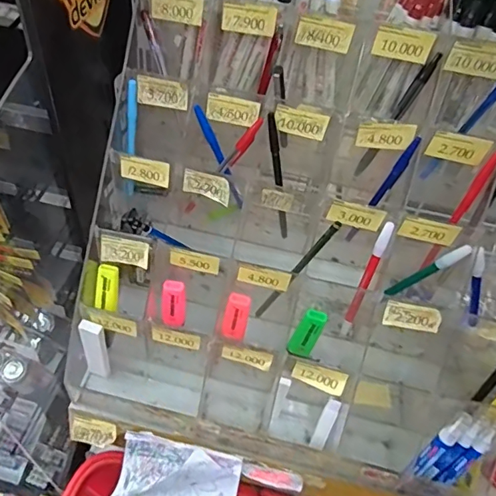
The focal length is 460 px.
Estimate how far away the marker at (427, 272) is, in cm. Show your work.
Opposite edges: (385, 296), (471, 247)
Physical span parallel to the image plane ≈ 10.1 cm
Apparent span = √((471 - 385)² + (296 - 247)²) = 99 px
Depth = focal length · physical span / apparent span = 460 · 10.1 / 99 = 46.9 cm
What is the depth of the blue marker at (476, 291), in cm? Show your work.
Opposite edges: (480, 247), (471, 325)
Physical span parallel to the image plane ≈ 7.9 cm
Apparent span = √((480 - 471)² + (325 - 247)²) = 79 px
Depth = focal length · physical span / apparent span = 460 · 7.9 / 79 = 46.0 cm
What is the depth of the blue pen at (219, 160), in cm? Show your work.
Opposite edges: (195, 105), (242, 205)
Physical span parallel to the image plane ≈ 11.9 cm
Apparent span = √((242 - 195)² + (205 - 105)²) = 110 px
Depth = focal length · physical span / apparent span = 460 · 11.9 / 110 = 49.8 cm
